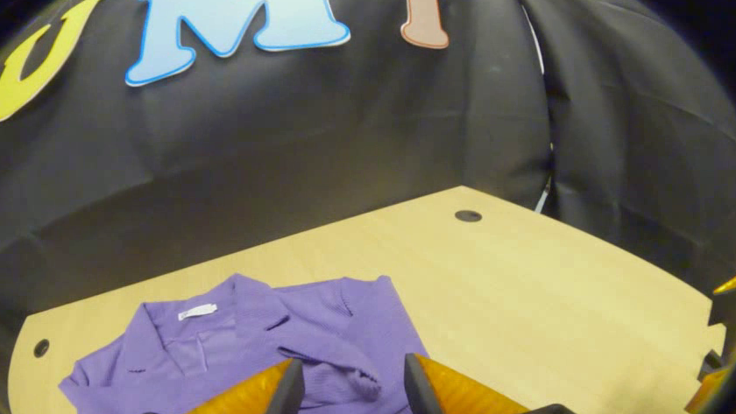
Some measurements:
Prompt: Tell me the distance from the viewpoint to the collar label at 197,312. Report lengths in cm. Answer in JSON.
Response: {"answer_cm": 31.9}

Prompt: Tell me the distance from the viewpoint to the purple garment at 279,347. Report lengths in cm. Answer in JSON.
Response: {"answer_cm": 25.6}

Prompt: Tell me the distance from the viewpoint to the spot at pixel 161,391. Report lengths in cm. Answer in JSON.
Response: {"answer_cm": 18.2}

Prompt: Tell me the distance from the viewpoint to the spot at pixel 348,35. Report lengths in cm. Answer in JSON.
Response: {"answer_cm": 45.0}

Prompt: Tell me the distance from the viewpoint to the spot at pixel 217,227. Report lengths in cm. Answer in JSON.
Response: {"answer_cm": 47.6}

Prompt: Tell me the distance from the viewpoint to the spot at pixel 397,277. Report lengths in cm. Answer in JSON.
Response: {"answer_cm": 38.6}

